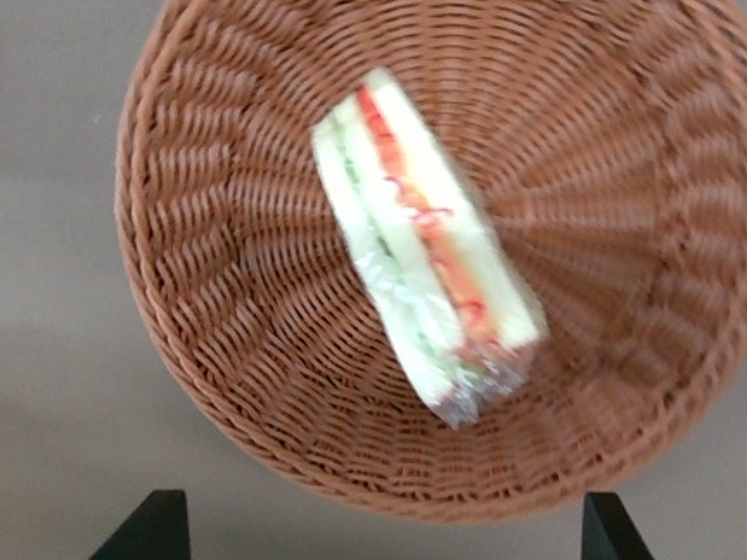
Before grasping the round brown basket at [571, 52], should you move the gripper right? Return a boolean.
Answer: True
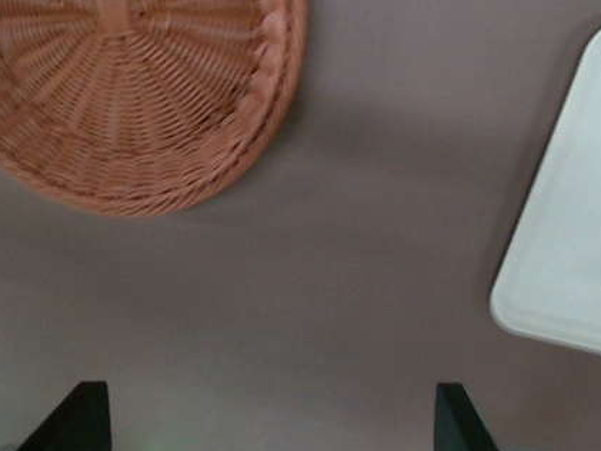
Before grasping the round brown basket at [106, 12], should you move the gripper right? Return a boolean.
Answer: False
